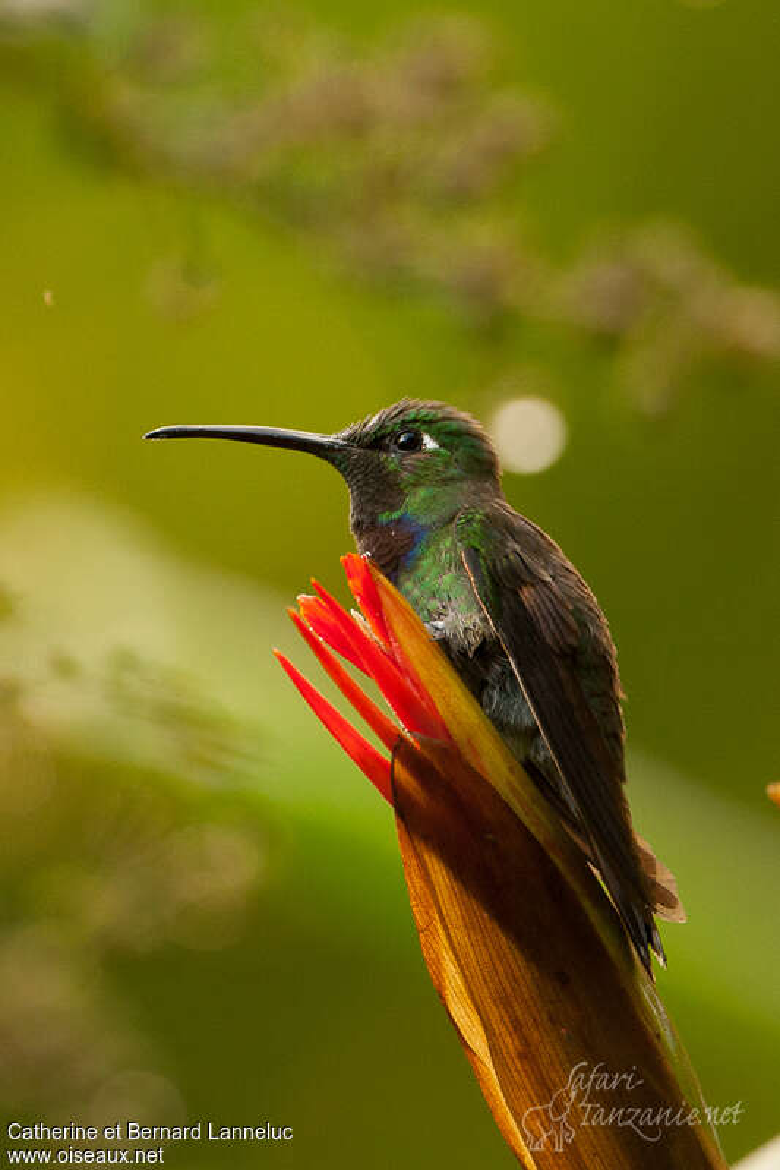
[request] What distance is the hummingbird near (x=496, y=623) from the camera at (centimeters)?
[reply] 22.6 centimeters.
